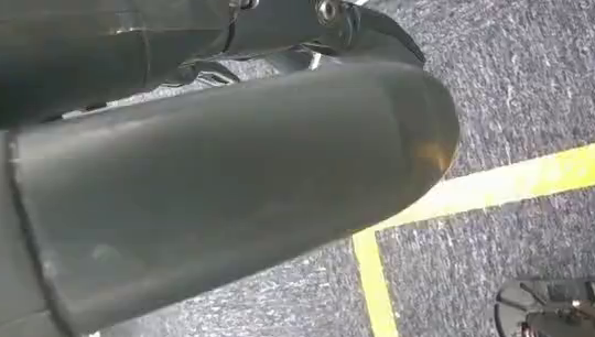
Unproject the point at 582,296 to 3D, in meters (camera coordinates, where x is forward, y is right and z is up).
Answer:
(0.509, 0.311, -0.141)

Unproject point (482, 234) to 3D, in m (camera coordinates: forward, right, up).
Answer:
(0.615, 0.241, -0.086)

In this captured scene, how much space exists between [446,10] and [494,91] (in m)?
0.132

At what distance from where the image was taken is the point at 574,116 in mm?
539

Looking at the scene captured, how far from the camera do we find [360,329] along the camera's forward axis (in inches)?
29.70

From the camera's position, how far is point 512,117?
0.585m

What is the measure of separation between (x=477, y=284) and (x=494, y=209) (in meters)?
0.104

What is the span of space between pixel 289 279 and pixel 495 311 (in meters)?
0.384

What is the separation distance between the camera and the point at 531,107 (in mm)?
571

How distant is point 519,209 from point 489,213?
38mm

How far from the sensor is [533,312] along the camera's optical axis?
1.746 feet

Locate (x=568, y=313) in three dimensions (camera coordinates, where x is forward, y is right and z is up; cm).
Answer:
(49.9, 29.0, -15.6)

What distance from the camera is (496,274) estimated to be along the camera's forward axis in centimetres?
60.2

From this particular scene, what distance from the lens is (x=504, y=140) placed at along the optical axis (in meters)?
0.592

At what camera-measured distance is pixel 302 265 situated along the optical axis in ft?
2.752

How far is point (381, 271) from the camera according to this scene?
72.5 cm

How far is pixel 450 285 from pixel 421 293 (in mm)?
48

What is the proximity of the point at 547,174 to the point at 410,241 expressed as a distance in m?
0.210
